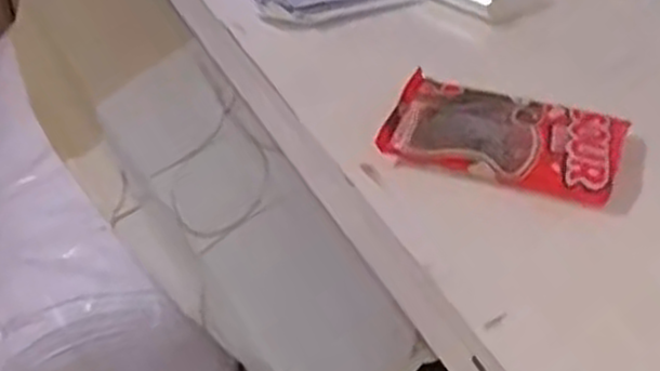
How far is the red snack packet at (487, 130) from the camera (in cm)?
67.7
